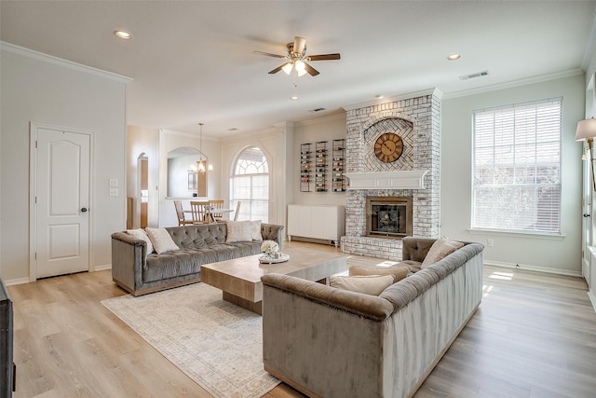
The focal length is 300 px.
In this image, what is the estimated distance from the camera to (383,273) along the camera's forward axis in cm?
217

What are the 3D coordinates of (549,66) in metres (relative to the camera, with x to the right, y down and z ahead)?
(3.60, -1.89, 4.33)

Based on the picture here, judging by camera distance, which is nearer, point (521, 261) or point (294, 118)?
point (521, 261)

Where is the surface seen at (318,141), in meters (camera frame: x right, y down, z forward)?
(0.50, -1.45, 7.59)

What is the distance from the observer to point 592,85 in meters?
3.81

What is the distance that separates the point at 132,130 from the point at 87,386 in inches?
315

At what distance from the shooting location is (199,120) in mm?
7703

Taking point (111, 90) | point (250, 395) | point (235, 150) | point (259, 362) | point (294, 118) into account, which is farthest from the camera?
point (235, 150)

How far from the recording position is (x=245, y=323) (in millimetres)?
2816

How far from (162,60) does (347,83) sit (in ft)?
9.22

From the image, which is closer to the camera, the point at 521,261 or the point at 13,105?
the point at 13,105

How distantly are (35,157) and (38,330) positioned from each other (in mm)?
2505

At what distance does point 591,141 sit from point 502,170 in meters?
1.83

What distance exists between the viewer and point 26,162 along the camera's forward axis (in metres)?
3.94

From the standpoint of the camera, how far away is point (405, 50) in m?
3.83

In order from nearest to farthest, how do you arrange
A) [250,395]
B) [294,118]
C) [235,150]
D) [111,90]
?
[250,395] → [111,90] → [294,118] → [235,150]

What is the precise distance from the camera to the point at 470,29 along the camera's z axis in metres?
3.30

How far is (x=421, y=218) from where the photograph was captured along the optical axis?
18.1 ft

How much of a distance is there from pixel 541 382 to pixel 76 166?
561 cm

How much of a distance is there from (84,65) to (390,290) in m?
5.08

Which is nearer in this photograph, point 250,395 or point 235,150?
point 250,395

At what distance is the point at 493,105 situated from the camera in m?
5.15

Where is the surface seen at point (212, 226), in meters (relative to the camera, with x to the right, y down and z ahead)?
(-1.35, 0.44, 4.80)
